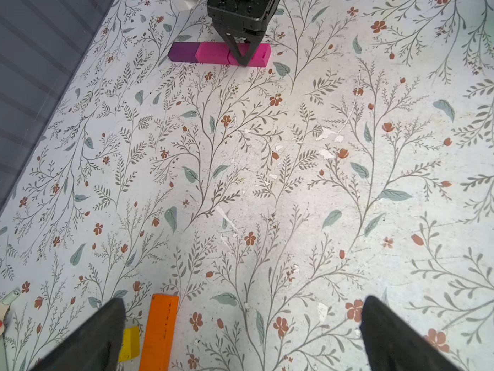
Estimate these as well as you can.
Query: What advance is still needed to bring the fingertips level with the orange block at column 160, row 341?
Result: about 92 millimetres
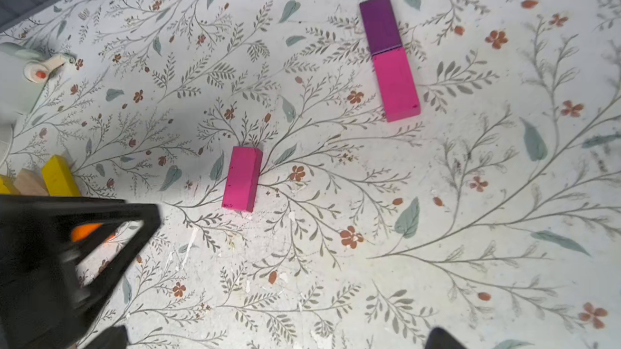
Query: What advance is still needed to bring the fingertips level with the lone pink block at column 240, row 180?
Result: about 217 millimetres
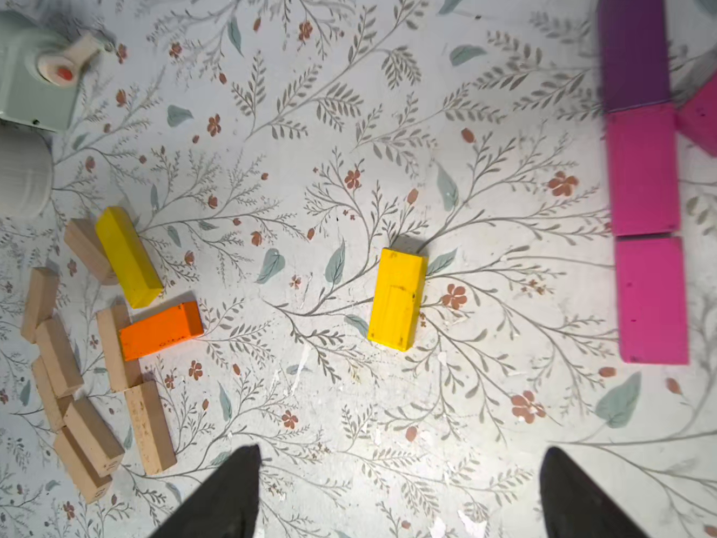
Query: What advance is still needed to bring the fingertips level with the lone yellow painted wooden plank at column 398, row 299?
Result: about 140 millimetres
